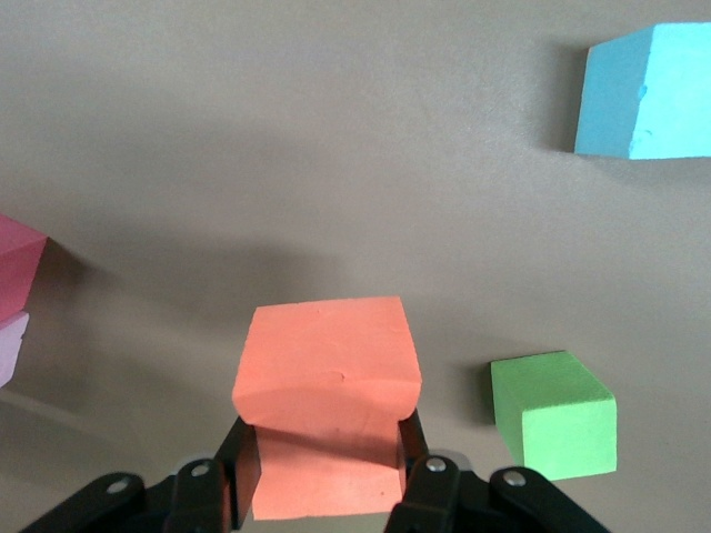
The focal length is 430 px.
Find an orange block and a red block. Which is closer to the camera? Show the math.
Orange block: pixel (329, 378), depth ≈ 13.7 cm
Red block: pixel (20, 243), depth ≈ 25.8 cm
Depths: 13.7 < 25.8
Answer: orange block
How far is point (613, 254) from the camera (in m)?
0.292
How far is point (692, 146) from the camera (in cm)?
21.3
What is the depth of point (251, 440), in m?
0.140
